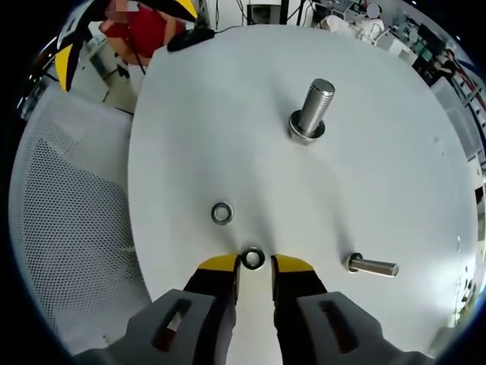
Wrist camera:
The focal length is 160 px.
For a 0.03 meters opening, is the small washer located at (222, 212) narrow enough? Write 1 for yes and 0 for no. 1
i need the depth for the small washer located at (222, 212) Along the camera's viewing axis, the small washer located at (222, 212) is 0.135 meters out.
